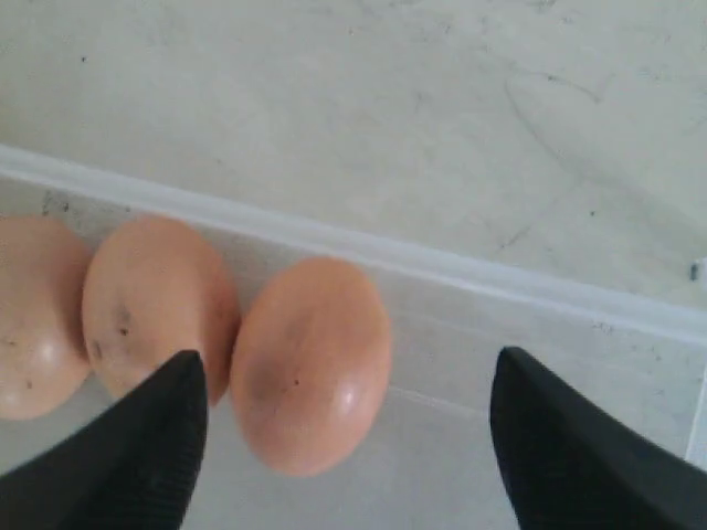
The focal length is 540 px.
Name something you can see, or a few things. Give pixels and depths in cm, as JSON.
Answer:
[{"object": "end egg", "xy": [312, 366], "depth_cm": 12.9}]

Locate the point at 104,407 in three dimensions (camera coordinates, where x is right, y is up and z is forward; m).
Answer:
(-0.084, -0.056, 0.186)

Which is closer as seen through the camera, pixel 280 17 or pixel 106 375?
pixel 106 375

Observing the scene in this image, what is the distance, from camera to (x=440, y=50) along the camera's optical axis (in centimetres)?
18.1

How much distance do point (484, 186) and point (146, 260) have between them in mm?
105

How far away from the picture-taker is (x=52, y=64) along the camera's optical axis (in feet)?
0.640

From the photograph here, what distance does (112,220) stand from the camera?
0.188m

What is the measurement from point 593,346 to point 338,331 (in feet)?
0.289

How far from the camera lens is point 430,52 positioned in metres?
0.181

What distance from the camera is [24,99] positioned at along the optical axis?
0.196 m

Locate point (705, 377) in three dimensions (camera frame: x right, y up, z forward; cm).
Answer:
(10.6, -4.1, 16.5)

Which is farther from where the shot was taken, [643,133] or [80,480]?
[643,133]

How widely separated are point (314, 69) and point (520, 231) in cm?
8.7

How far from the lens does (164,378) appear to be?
0.336 ft

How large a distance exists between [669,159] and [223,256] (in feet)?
0.480

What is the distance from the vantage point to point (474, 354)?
0.568 feet

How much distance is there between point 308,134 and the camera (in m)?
0.184

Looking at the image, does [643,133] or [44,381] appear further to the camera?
[643,133]
